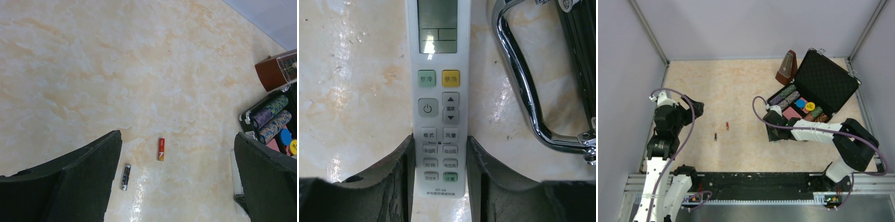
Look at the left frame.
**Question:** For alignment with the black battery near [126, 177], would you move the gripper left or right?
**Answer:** left

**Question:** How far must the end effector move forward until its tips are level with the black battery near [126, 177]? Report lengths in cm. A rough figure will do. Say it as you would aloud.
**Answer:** five centimetres

